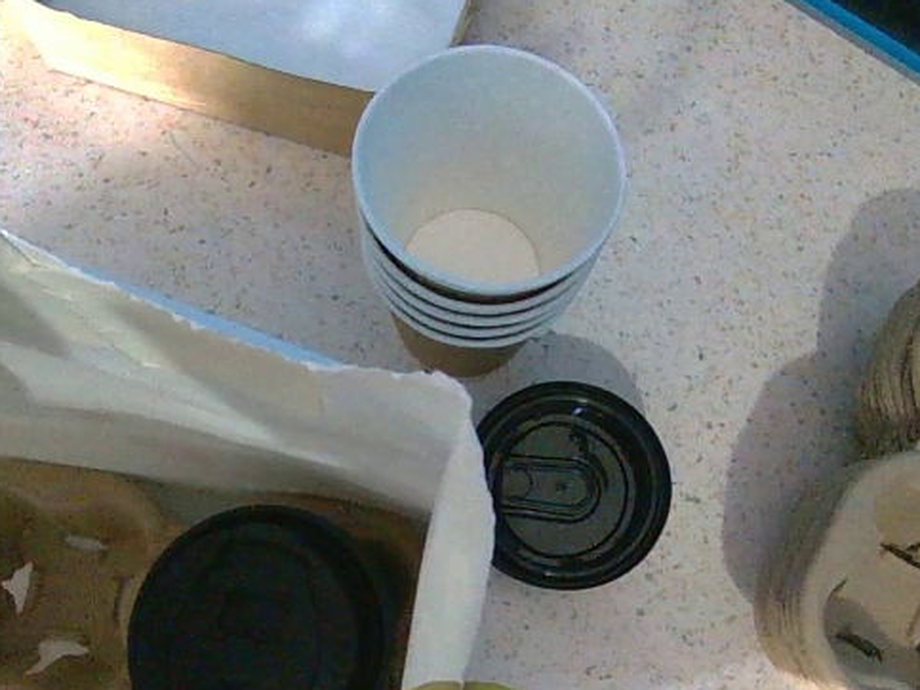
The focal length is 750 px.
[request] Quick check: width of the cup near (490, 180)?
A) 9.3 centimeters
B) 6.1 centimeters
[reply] A
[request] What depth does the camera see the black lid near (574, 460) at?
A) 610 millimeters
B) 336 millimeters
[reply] B
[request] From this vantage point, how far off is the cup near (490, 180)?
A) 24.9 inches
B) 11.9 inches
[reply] B
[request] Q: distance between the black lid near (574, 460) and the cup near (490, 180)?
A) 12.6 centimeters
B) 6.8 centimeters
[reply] A
